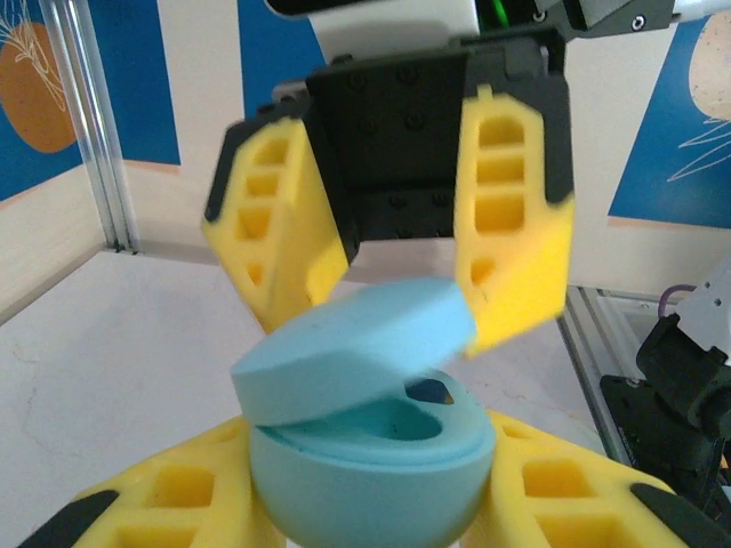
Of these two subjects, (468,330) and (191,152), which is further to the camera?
(191,152)

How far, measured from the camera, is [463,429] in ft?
0.217

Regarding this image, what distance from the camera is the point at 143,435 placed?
1.406 feet

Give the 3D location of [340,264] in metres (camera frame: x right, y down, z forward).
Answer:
(-0.009, -0.003, 0.155)

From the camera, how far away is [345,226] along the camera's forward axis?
163mm

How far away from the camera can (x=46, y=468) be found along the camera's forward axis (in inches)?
15.51

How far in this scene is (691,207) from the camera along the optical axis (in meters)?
0.628

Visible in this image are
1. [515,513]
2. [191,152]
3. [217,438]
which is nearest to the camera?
[515,513]

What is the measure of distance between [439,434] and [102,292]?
671 mm

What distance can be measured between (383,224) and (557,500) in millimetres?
125

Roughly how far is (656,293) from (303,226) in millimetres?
752

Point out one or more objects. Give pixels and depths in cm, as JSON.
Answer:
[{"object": "lid", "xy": [354, 348], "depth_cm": 6.3}]

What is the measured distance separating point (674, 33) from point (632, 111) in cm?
9.2

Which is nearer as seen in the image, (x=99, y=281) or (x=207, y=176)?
(x=99, y=281)

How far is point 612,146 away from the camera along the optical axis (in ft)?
1.976

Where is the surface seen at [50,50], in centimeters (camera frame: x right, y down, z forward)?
(-43.0, -30.1, 60.6)

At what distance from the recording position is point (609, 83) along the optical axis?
0.565 metres

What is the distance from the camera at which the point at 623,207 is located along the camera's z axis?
25.26 inches
